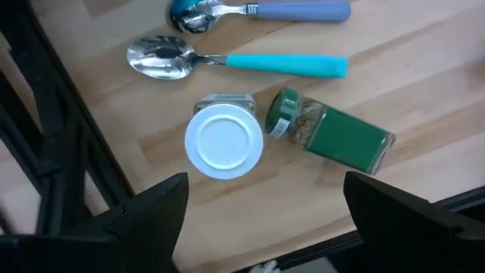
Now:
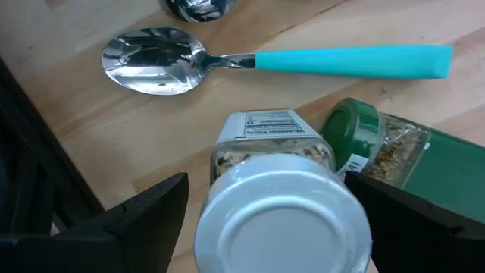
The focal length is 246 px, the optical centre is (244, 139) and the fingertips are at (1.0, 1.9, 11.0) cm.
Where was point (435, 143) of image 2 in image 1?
[329, 114]
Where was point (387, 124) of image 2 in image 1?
[304, 103]
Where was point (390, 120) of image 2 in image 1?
[306, 101]
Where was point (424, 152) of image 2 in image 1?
[322, 120]
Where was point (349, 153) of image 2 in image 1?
[278, 118]
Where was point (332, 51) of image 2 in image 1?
[274, 57]
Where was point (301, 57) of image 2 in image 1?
[255, 59]
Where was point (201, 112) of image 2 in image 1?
[190, 93]
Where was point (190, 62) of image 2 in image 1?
[184, 59]
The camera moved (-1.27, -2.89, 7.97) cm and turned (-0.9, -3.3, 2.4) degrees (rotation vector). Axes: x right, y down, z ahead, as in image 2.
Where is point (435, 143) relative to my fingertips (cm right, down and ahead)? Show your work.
Same point in image 1: (329, 114)
Lens distortion: small
Corrected for the turn = (329, 114) rotated by (0.9, 3.3, -2.4) degrees = (344, 106)
Shift in x = 344 - 435 = -91 px
Pixels from centre = 344 - 244 = 100 px
Depth = (focal length * move right - pixels from centre * move ahead) / shift = (246 * (-1.27) - 100 * 7.97) / (-91) = (-312.42 - 797) / (-91) = -1109.42 / (-91) = 12.2 cm
Right of the camera = (x - centre x) * depth / focal length = (435 - 244) * 12.2 / 246 = 9.5 cm
Down from the camera = (y - centre y) * depth / focal length = (143 - 139) * 12.2 / 246 = 0.2 cm
From the fingertips = (right, down, depth) - fingertips = (9.5, 0.2, 12.2) - (1.0, 1.9, 11.0) = (8.5, -1.7, 1.2) cm
Between the fingers? no
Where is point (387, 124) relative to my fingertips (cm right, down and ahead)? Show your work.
Same point in image 1: (304, 103)
Lens distortion: small
Corrected for the turn = (304, 103) rotated by (0.9, 3.3, -2.4) degrees = (318, 96)
Shift in x = 318 - 387 = -69 px
Pixels from centre = 318 - 244 = 74 px
Depth = (focal length * move right - pixels from centre * move ahead) / shift = (246 * (-1.27) - 74 * 7.97) / (-69) = (-312.42 - 589.78) / (-69) = -902.2 / (-69) = 13.1 cm
Right of the camera = (x - centre x) * depth / focal length = (387 - 244) * 13.1 / 246 = 7.6 cm
Down from the camera = (y - centre y) * depth / focal length = (124 - 139) * 13.1 / 246 = -0.8 cm
From the fingertips = (right, down, depth) - fingertips = (7.6, -0.8, 13.1) - (1.0, 1.9, 11.0) = (6.6, -2.7, 2.1) cm
Between the fingers? no
